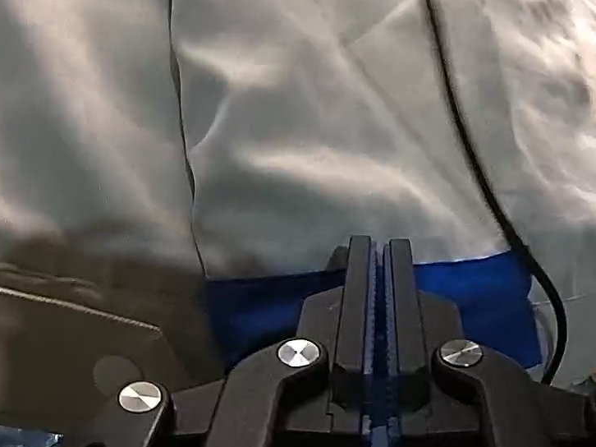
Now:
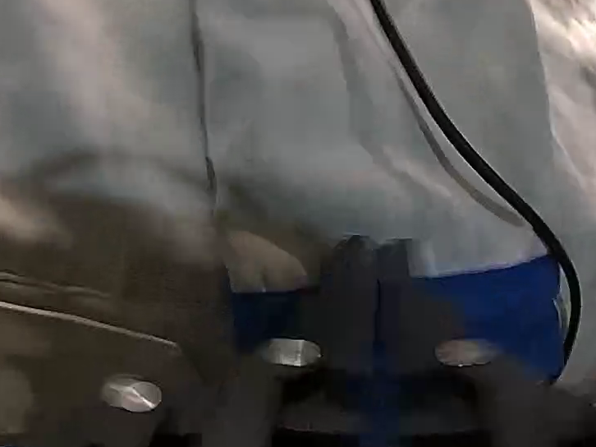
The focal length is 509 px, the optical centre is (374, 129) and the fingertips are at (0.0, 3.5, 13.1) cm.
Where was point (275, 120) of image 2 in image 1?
[243, 132]
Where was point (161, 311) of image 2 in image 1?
[145, 300]
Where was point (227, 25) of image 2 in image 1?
[200, 50]
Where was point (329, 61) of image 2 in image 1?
[300, 78]
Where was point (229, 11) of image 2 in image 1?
[203, 37]
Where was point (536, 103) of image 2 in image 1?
[500, 115]
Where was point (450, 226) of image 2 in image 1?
[419, 225]
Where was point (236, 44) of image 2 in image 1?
[207, 67]
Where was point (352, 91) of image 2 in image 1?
[322, 104]
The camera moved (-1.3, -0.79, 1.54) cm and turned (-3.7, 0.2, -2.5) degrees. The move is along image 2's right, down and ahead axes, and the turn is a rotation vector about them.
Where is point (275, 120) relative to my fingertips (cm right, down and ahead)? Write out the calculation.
Same point in image 1: (243, 132)
Lens distortion: too large to triangulate
Depth by eye ≈ 13.3 cm
Right of the camera = (x - centre x) · depth / focal length = (275 - 374) · 13.3 / 509 = -2.6 cm
Down from the camera = (y - centre y) · depth / focal length = (120 - 129) · 13.3 / 509 = -0.2 cm
From the fingertips = (right, down, depth) - fingertips = (-2.6, -0.2, 13.3) - (0.0, 3.5, 13.1) = (-2.6, -3.7, 0.2) cm
Between the fingers? no
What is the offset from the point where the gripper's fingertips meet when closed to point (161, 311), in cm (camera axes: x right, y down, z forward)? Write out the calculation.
Same point in image 1: (145, 300)
Lens distortion: large, but it mostly cancels out here
With the camera's turn undone = (145, 300) rotated by (3.7, -0.2, 2.5) degrees = (141, 254)
Disparity in y = 254 - 311 = -57 px
Pixels from centre = 254 - 129 = 125 px
Depth = (focal length · move down - pixels from centre · move ahead) / disparity = (509 · (-0.79) - 125 · 1.54) / (-57) = (-402.11 - 192.5) / (-57) = -594.61 / (-57) = 10.4 cm
Right of the camera ≈ -4.9 cm
Down from the camera ≈ 4.2 cm
From the fingertips = (right, down, depth) - fingertips = (-4.9, 4.2, 10.4) - (0.0, 3.5, 13.1) = (-4.9, 0.7, -2.7) cm
Between the fingers? maybe
